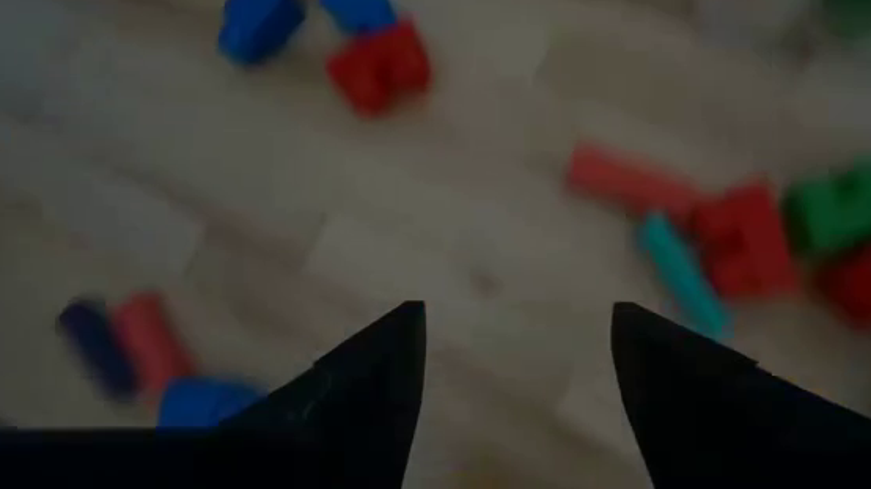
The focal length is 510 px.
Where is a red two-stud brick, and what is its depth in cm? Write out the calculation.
Location: (381, 68)
Endpoints: (341, 90), (424, 47)
Apparent span = sqrt((424 - 341)^2 + (90 - 47)^2) = 93 px
Physical span: about 5.9 cm
Distance = focal length * physical span / apparent span = 510 * 5.9 / 93 = 32.4 cm
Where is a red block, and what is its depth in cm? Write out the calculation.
Location: (738, 228)
Endpoints: (727, 192), (756, 296)
Apparent span = sqrt((756 - 727)^2 + (296 - 192)^2) = 108 px
Physical span: about 6.0 cm
Distance = focal length * physical span / apparent span = 510 * 6.0 / 108 = 28.3 cm
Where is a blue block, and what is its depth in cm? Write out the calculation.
Location: (661, 241)
Endpoints: (646, 218), (723, 337)
Apparent span = sqrt((723 - 646)^2 + (337 - 218)^2) = 142 px
Physical span: about 7.8 cm
Distance = focal length * physical span / apparent span = 510 * 7.8 / 142 = 28.0 cm
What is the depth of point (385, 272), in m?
0.34
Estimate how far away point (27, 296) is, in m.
0.38
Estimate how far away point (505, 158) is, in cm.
33.5
